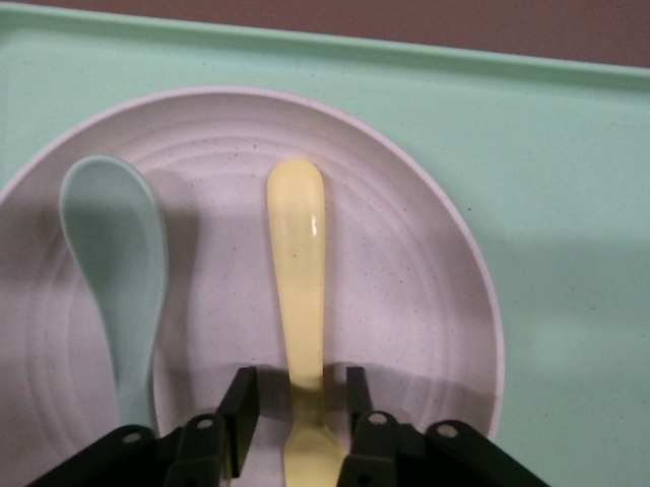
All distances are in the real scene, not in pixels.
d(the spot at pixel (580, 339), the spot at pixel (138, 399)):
0.182 m
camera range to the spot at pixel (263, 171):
0.157 m
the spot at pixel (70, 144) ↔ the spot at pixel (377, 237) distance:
0.117 m
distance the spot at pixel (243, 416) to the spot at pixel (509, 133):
0.148 m
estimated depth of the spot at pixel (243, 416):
0.134 m
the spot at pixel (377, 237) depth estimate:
0.157 m
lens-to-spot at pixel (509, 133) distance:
0.158 m
